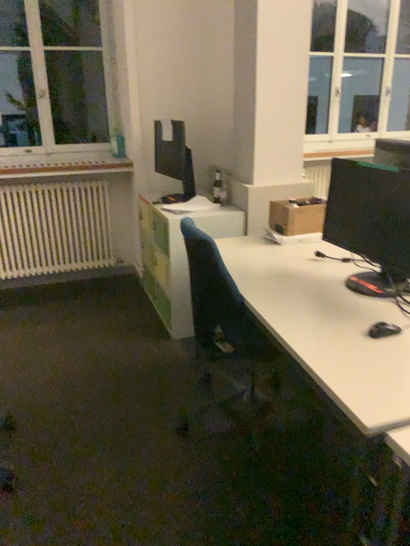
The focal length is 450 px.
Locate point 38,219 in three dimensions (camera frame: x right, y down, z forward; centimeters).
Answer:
(-133, -38, 365)

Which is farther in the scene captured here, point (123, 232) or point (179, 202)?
point (123, 232)

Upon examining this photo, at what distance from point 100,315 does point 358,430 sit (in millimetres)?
2506

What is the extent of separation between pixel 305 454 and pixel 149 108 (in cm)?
260

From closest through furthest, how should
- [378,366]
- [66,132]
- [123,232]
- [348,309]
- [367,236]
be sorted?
[378,366] → [348,309] → [367,236] → [123,232] → [66,132]

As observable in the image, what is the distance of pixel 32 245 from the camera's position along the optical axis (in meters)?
3.69

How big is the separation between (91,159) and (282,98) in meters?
1.61

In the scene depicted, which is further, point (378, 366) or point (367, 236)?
point (367, 236)

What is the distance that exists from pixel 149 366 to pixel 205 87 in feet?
6.92

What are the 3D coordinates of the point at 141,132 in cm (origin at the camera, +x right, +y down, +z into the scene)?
(-49, -106, 356)

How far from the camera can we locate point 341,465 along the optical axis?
171 centimetres

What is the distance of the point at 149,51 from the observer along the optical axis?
3250 mm

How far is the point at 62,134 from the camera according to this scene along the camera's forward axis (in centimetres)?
444

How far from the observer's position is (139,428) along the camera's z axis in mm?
2135

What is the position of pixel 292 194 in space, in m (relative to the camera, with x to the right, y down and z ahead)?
(0.55, -0.46, 2.85)

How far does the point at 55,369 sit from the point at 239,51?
2237 millimetres

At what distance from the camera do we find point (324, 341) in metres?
1.44

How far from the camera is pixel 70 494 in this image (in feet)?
5.84

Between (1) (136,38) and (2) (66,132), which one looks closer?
(1) (136,38)

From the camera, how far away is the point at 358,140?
4242mm

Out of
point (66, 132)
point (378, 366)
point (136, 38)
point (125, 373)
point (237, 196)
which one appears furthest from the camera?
point (66, 132)

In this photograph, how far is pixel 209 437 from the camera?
81.9 inches

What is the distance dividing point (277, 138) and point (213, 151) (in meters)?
0.87
